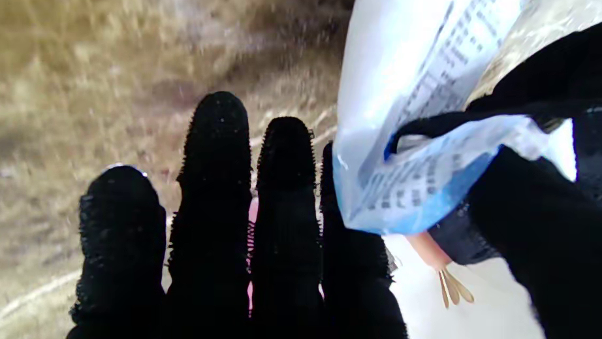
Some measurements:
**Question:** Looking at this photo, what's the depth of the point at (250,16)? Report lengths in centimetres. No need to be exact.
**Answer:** 11 cm

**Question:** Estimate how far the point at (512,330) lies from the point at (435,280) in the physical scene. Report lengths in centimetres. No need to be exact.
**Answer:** 16 cm

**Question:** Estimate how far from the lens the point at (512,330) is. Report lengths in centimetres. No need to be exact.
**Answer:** 69 cm

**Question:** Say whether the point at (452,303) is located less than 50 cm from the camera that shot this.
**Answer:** no

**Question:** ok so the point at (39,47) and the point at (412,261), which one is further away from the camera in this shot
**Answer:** the point at (412,261)

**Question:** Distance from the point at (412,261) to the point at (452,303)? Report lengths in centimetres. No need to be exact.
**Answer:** 11 cm

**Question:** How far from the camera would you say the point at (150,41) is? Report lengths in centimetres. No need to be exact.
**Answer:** 10 cm

